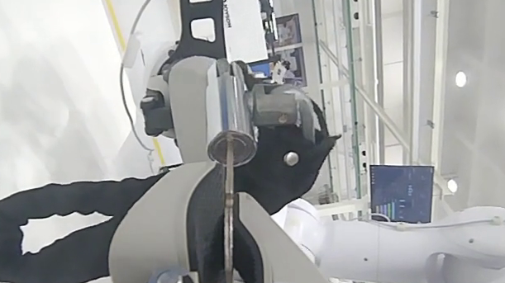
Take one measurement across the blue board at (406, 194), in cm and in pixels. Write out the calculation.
Real size ~ 56.3 cm
Endpoints: (370, 194), (432, 194)
Apparent size = 432 - 370 = 62 px
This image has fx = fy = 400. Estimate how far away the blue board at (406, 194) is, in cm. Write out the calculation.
Distance from the camera = focal length * real size / apparent size = 400 * 56.3 / 62 = 363.2 cm
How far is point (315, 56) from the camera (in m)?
5.072
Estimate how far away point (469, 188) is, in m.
4.690
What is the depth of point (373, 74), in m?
4.988
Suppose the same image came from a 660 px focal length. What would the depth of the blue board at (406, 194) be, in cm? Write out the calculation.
Distance from the camera = focal length * real size / apparent size = 660 * 56.3 / 62 = 599.3 cm
